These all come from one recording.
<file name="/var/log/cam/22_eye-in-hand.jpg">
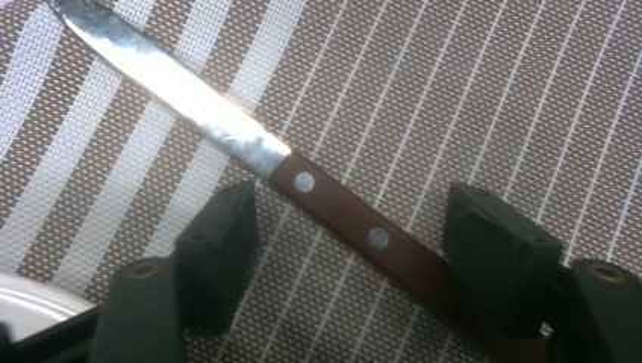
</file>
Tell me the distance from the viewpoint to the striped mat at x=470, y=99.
12.0 cm
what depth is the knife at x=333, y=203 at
10.9 cm
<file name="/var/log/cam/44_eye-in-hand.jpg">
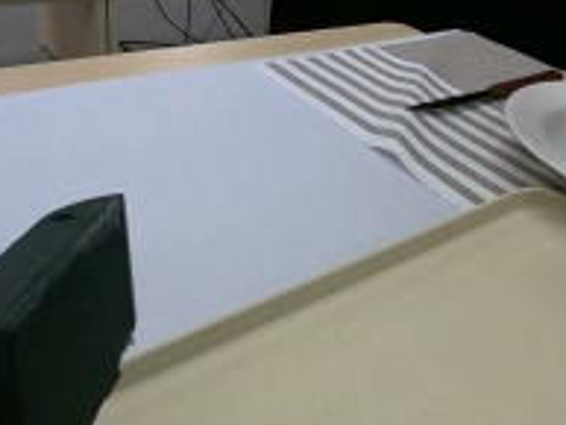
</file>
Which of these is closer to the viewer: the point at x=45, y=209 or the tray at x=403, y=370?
the tray at x=403, y=370
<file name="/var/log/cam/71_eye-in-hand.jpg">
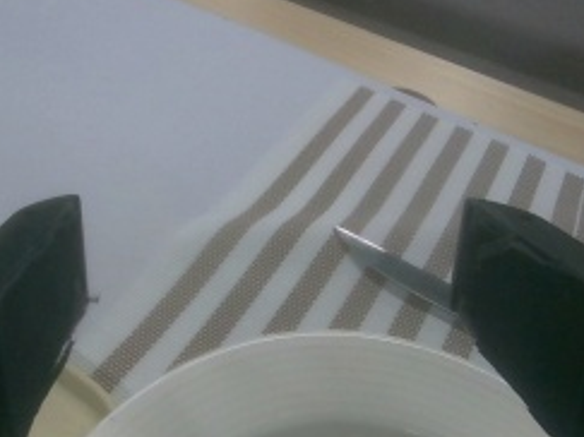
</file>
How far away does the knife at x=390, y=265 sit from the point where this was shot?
27.1 cm
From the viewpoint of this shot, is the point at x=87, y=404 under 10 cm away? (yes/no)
no
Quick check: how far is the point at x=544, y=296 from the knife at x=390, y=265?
19.9 cm
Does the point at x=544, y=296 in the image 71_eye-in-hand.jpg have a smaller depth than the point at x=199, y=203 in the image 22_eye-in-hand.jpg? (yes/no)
yes
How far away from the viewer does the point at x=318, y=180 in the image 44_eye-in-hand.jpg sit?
41.4 cm
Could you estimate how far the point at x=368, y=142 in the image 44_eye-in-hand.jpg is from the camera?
46.4 cm
